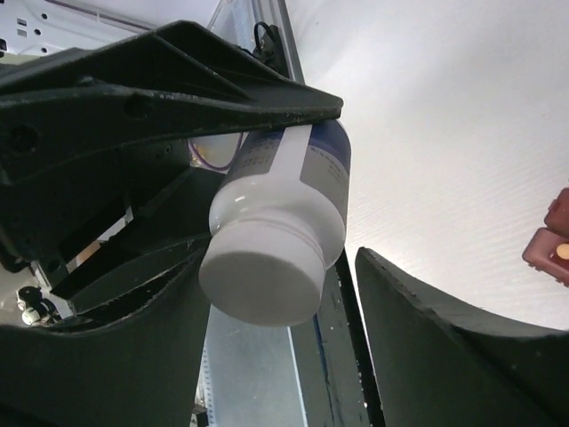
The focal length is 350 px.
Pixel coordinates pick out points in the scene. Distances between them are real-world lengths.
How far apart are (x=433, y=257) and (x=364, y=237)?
0.287ft

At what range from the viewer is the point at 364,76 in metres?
0.394

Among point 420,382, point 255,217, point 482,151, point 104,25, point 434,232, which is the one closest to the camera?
point 420,382

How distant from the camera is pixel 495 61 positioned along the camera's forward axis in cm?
27.6

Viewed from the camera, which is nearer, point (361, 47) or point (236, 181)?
point (236, 181)

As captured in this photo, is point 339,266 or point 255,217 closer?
point 255,217

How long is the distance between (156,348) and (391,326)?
0.212 ft

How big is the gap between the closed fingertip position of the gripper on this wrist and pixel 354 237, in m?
0.265

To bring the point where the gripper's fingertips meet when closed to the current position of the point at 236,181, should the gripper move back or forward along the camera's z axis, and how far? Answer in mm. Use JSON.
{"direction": "back", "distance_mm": 32}

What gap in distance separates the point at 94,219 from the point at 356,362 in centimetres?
34.0

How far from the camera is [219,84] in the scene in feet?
0.442

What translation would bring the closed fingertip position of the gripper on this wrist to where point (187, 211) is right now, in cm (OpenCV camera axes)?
(-4.8, -1.9, 2.0)

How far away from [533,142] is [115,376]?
0.973 ft

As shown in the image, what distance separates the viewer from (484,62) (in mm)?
283

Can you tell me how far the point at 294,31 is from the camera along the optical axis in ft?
1.659

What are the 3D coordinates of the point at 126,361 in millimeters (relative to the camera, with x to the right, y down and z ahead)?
(-33, 30, 70)

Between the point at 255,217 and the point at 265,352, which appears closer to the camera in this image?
the point at 255,217

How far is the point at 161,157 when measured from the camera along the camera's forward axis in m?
0.171

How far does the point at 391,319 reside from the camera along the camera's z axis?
0.101 m

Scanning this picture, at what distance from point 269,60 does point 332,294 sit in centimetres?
36.2

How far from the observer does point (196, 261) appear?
0.125 metres

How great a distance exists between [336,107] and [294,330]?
1.326ft

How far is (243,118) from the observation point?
126 millimetres

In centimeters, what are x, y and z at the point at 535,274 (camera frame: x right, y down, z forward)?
(18.1, 4.3, 25.1)

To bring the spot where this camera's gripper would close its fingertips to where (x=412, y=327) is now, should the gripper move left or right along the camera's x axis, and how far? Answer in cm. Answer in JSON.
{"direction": "right", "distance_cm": 3.1}

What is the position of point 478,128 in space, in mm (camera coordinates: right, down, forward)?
(158, -72, 286)

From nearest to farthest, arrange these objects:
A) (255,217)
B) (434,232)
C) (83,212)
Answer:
(255,217), (83,212), (434,232)
